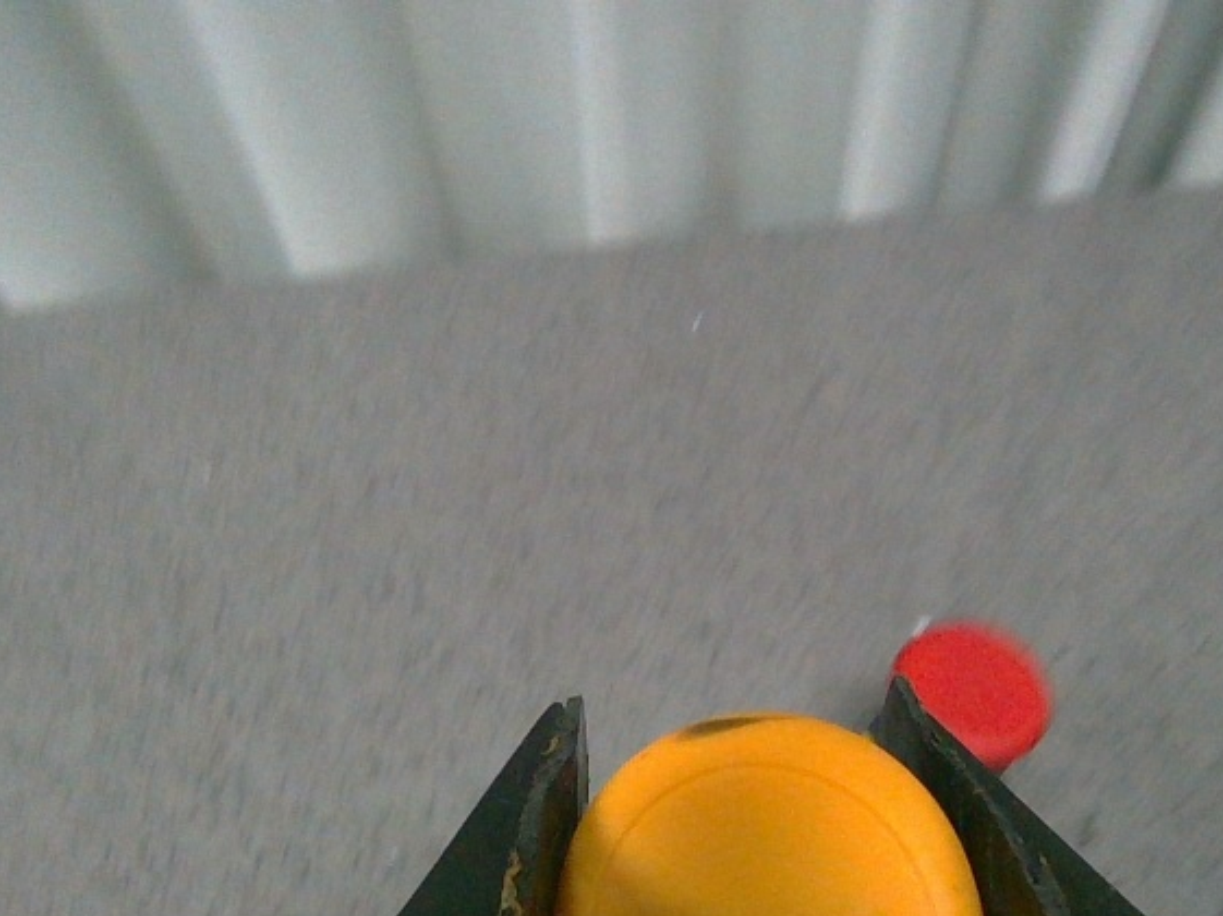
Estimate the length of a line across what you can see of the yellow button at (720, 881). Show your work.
Physical size ≈ 3.5 cm
Edge pixels: (563, 881), (971, 881)
Size in the image = 971 − 563 = 408 px
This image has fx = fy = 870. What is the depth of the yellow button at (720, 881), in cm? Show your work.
Depth = focal length × physical size / size in the image = 870 × 3.5 / 408 = 7.5 cm
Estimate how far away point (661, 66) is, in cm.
41.6
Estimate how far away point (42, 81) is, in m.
0.40
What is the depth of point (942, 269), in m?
0.43
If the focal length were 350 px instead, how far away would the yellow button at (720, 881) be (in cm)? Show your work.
Depth = focal length × physical size / size in the image = 350 × 3.5 / 408 = 3.0 cm
